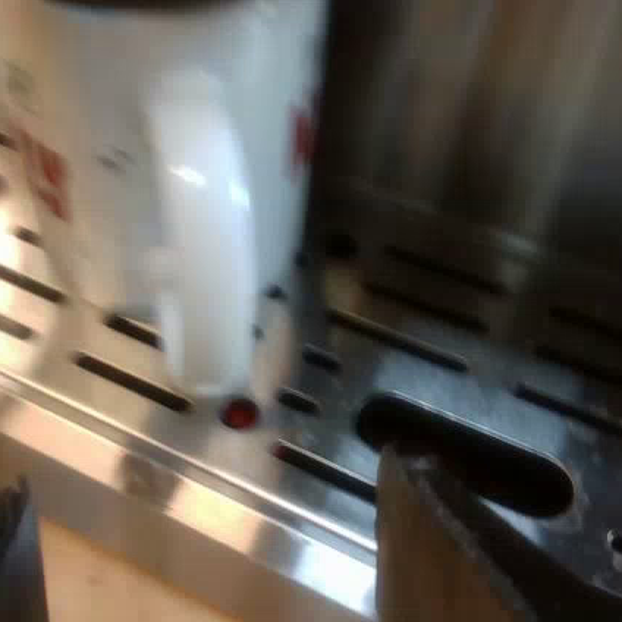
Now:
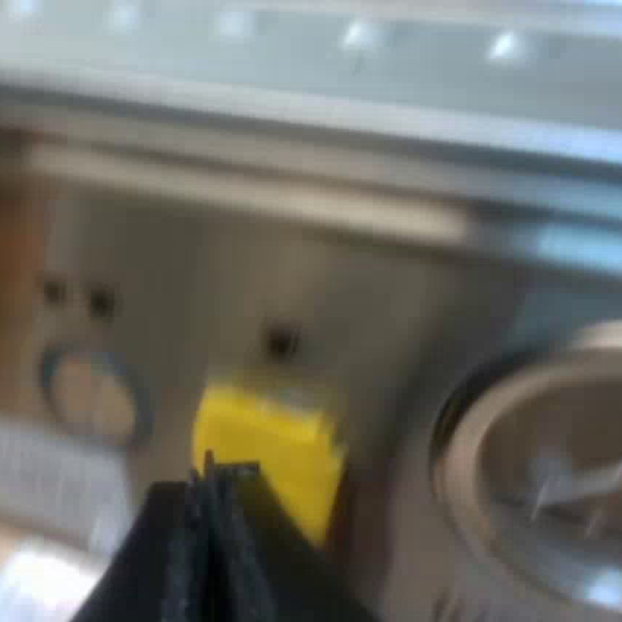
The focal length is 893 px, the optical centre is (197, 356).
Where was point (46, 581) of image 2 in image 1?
out of view
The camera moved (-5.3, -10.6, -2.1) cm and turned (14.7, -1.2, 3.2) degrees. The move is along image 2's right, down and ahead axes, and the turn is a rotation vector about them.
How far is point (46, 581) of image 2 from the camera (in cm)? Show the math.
Match in image 1: out of view, so can't triangulate
Depth ~ 38.3 cm
